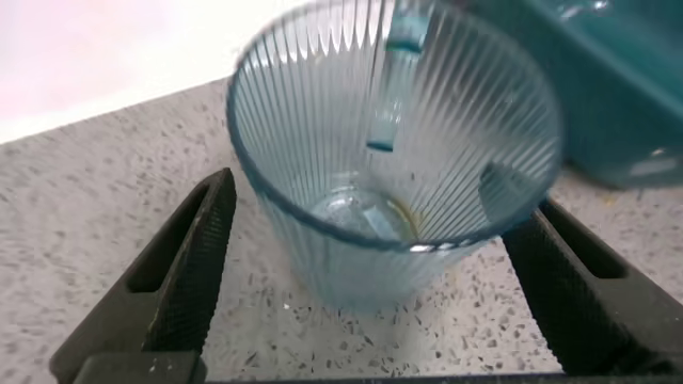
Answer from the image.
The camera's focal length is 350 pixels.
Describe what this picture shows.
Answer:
A clear, ribbed glass with a bluish tint stands on a speckled grey surface between two black gripper fingers, with part of a teal object behind it.
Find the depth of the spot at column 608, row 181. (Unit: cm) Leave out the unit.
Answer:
19.1
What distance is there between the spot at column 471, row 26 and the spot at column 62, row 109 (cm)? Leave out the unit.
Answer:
22.8
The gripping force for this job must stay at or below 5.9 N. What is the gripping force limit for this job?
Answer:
The gripping force limit is 5.9 N.
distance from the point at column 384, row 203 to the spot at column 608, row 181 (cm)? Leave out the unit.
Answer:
12.8
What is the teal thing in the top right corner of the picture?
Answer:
A smooth, shiny teal object, only partly visible
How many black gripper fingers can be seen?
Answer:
Two black gripper fingers can be seen.
